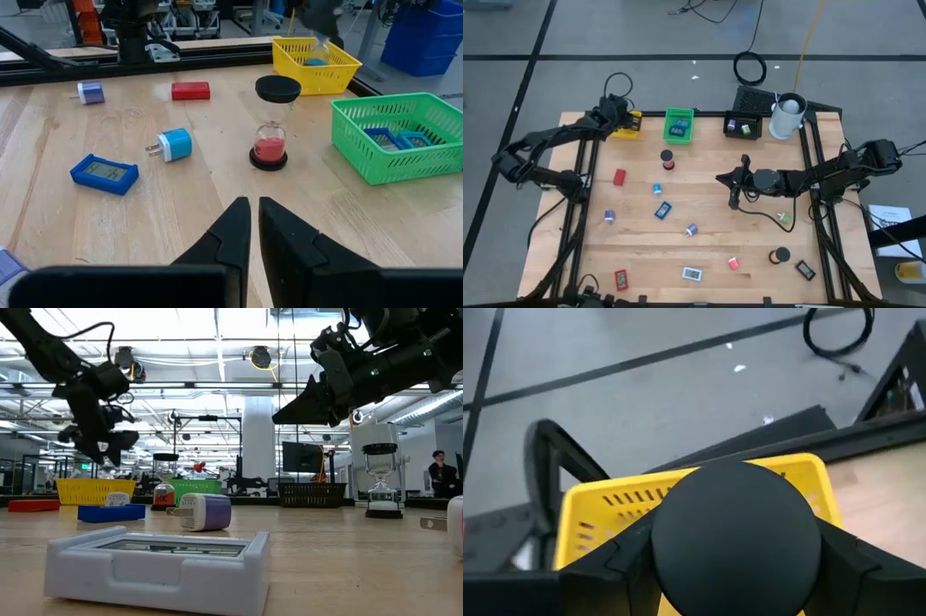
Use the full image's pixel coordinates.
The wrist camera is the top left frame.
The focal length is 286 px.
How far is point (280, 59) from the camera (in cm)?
53.2
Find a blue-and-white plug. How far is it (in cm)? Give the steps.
Position in the image: (172, 144)
Endpoints: (147, 151), (190, 140)
Apparent size = √((190 - 147)² + (151 - 140)²) = 44 px
Actual size ≈ 5.3 cm
Depth = focal length × actual size / apparent size = 286 × 5.3 / 44 = 34.4 cm
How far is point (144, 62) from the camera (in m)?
0.533
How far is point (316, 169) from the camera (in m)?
0.338
